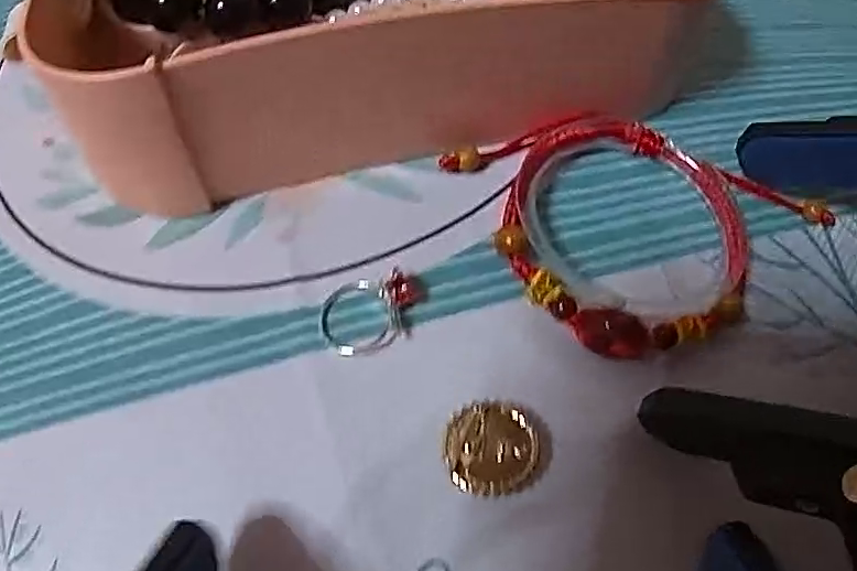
depth to the gold medallion (centimetres) = 13.4
point-to-point distance the red charm at [369, 315]–the pink box at [412, 89] (centimetres) = 5.1
width (the gold medallion) (centimetres) = 2.2
camera range to the red charm (centimetres) = 14.6
